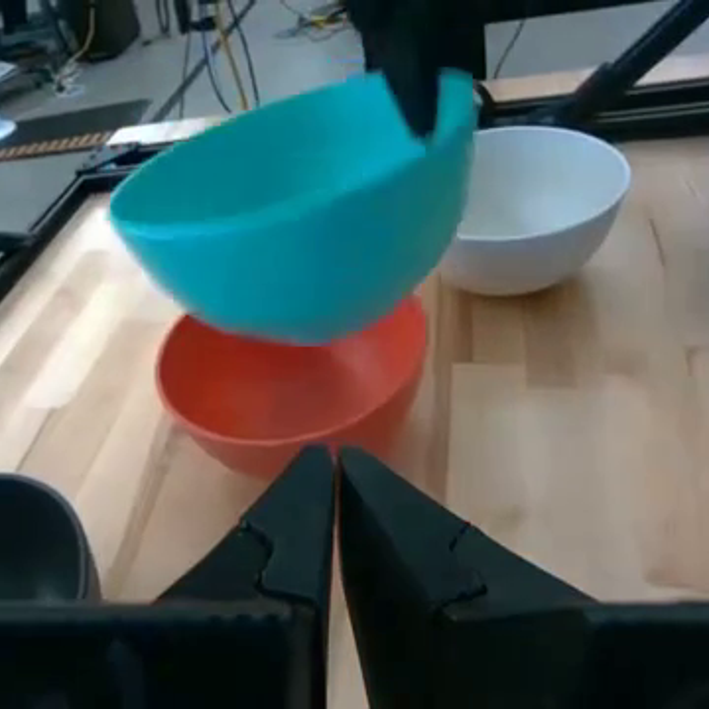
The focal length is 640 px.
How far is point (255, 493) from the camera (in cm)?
36.4
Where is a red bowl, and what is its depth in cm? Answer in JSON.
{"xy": [288, 394], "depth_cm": 40.1}
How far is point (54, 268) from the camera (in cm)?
61.0
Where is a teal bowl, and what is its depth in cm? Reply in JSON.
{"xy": [300, 207], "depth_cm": 20.3}
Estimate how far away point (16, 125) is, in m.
3.601
